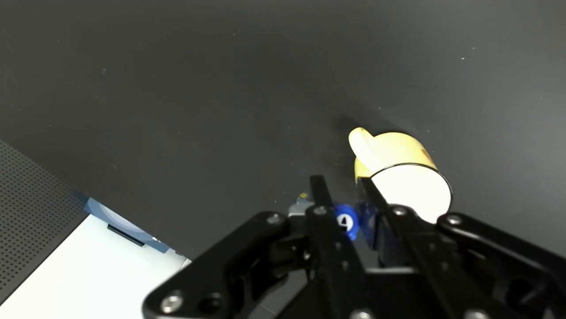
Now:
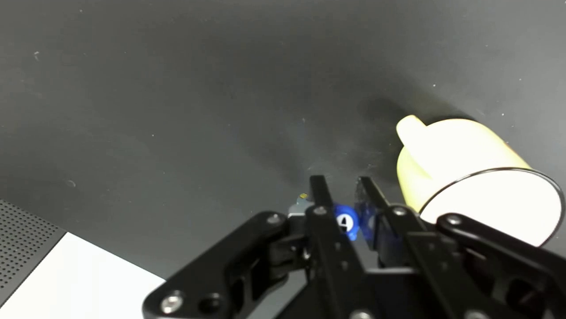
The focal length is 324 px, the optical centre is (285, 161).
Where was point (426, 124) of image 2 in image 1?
[373, 135]
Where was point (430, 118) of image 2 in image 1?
[378, 130]
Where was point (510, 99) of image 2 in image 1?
[432, 121]
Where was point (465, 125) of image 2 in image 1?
[399, 137]
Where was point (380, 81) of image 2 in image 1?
[342, 103]
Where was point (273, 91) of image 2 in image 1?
[268, 106]
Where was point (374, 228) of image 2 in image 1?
on the gripper
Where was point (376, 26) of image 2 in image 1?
[338, 66]
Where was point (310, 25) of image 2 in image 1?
[294, 63]
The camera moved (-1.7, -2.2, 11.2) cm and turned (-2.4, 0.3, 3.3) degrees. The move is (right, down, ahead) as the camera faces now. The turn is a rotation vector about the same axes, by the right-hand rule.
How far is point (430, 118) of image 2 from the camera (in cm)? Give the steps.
Same point in image 1: (378, 130)
Lens distortion: small
With the camera's turn undone = (378, 130) rotated by (2.4, -0.3, -3.3) degrees = (374, 111)
Disparity in x = 374 − 430 = -56 px
Pixels from centre = 374 − 285 = 89 px
Depth = (focal length × move right − pixels from centre × move ahead) / disparity = (324 × (-1.7) − 89 × 11.2) / (-56) = (-550.8 − 996.8) / (-56) = -1547.6 / (-56) = 27.6 cm
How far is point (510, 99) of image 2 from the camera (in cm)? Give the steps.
Same point in image 1: (432, 121)
Lens distortion: small
With the camera's turn undone = (432, 121) rotated by (2.4, -0.3, -3.3) degrees = (428, 99)
Disparity in x = 428 − 510 = -82 px
Pixels from centre = 428 − 285 = 143 px
Depth = (focal length × move right − pixels from centre × move ahead) / disparity = (324 × (-1.7) − 143 × 11.2) / (-82) = (-550.8 − 1601.6) / (-82) = -2152.4 / (-82) = 26.2 cm
